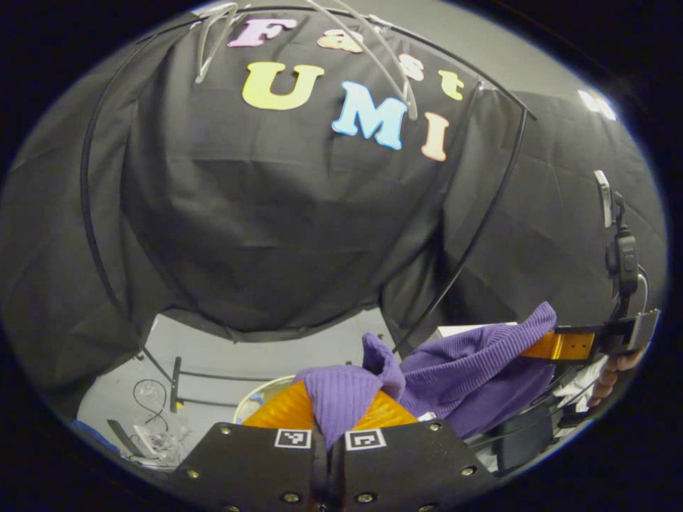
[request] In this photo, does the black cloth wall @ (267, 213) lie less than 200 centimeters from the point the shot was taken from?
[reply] Yes
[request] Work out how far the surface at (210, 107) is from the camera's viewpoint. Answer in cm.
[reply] The depth is 60.0 centimeters.
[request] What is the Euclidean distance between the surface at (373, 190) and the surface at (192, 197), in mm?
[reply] About 795 millimeters apart.
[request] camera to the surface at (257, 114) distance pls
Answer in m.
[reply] Somewhere near 0.695 meters.
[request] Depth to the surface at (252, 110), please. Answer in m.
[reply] Roughly 0.679 meters.
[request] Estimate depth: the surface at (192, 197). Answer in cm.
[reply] Somewhere near 74.6 centimeters.
